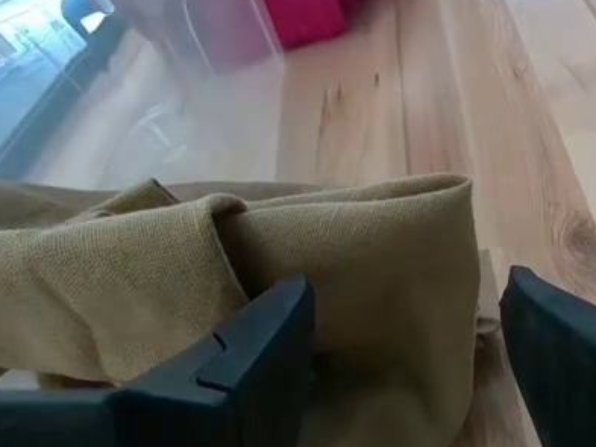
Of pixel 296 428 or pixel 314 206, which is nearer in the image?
pixel 296 428

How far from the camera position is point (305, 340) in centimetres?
9.2

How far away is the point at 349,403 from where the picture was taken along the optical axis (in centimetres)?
16.0

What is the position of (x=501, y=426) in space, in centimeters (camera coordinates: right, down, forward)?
(6.8, 6.8, 15.8)

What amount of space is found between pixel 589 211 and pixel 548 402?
0.458ft

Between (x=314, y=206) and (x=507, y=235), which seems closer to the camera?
(x=314, y=206)

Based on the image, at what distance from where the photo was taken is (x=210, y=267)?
11.7cm

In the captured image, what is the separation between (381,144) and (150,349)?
0.17 m

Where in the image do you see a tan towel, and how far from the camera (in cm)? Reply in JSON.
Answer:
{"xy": [161, 288], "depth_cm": 12.3}

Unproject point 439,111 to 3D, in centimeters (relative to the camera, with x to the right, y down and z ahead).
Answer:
(7.9, -6.3, 26.4)

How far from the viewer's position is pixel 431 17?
32.5 cm

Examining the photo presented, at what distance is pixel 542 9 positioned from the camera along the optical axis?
0.917 feet

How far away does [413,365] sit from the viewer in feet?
0.50

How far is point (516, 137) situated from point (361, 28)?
172 millimetres

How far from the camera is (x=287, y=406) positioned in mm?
82

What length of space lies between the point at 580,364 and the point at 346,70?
11.29 inches

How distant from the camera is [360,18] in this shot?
0.36 m

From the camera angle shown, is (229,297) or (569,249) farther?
(569,249)
